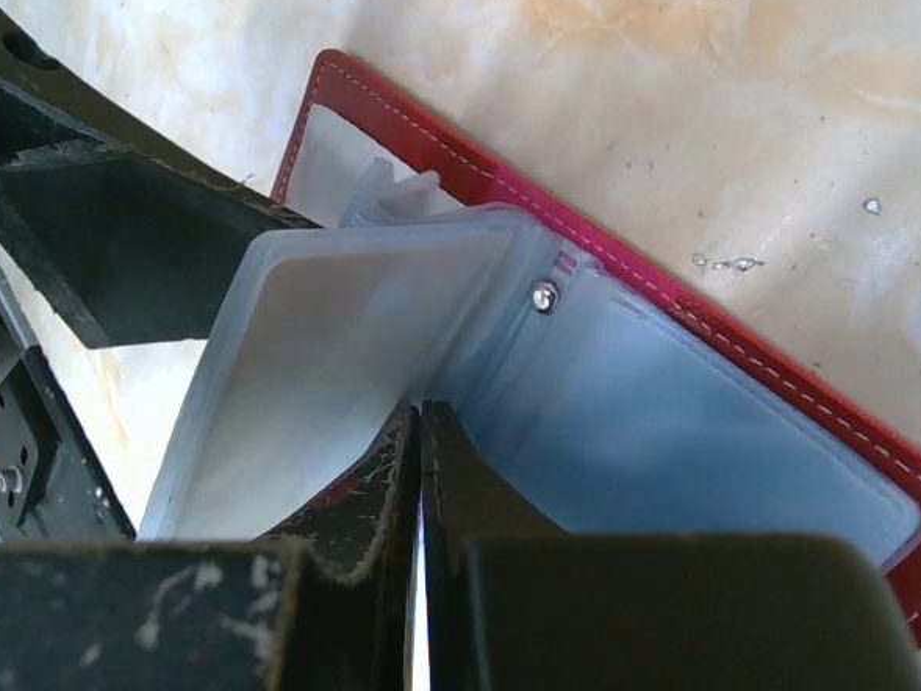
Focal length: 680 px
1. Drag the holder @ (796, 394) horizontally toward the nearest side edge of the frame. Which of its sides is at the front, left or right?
right
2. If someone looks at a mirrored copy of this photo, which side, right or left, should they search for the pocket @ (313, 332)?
right
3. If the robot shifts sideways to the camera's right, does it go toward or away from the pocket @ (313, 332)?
away from
